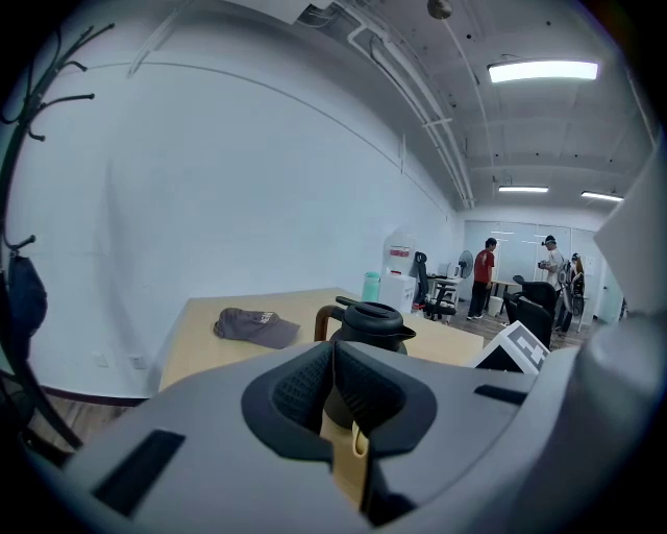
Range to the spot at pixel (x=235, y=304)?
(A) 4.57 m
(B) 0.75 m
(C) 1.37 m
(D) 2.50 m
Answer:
B
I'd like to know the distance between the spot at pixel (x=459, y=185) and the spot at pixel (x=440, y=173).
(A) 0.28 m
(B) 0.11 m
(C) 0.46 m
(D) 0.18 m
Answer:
C
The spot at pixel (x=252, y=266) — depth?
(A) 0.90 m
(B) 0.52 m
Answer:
A
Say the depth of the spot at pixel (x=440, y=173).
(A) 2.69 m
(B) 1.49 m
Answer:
A
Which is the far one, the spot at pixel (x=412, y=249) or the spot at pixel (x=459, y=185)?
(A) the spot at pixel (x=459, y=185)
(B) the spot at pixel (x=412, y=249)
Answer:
A
